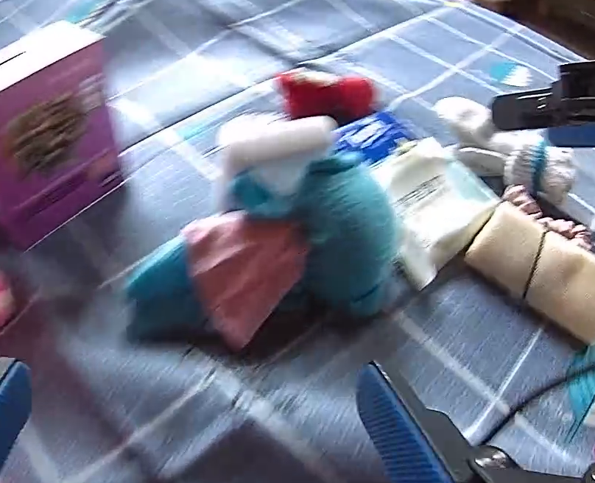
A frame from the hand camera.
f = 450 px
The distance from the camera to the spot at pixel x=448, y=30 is five hundred thirty millimetres.
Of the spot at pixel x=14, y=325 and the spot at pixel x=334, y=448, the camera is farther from the spot at pixel x=14, y=325.
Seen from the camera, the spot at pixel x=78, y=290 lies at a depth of two hundred thirty-nine millimetres.
